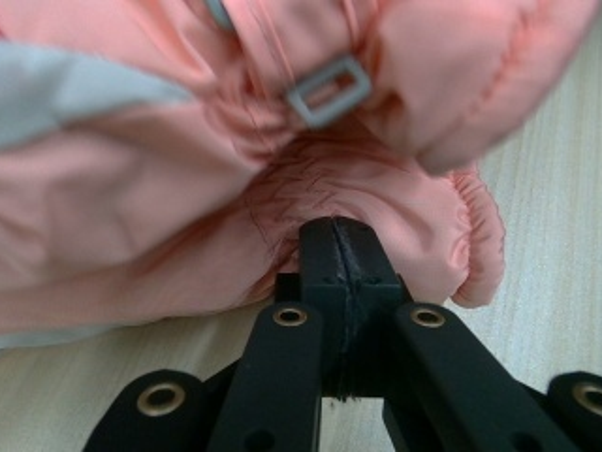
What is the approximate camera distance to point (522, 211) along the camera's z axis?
0.152 m

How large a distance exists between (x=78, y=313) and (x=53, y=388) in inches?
1.07

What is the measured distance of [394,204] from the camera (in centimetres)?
9.5

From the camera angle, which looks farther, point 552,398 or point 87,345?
point 87,345

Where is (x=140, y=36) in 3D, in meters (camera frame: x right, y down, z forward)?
(-0.026, -0.030, 0.064)

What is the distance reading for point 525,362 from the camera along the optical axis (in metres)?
0.129

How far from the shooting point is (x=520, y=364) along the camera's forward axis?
128mm

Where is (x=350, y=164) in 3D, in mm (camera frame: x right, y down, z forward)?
(12, -14, 96)

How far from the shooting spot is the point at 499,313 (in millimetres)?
135

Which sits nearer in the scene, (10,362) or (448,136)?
(448,136)

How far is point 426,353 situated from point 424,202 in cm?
4.2

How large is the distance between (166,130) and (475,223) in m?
0.077

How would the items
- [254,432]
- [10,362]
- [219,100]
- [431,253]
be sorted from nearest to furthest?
[254,432]
[219,100]
[431,253]
[10,362]

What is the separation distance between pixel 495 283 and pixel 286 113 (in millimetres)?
69

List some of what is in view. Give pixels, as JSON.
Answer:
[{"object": "grey plastic buckle", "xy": [328, 91]}]

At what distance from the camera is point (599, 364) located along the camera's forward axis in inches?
5.12

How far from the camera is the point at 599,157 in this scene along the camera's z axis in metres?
0.166

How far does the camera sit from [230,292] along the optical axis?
0.318ft
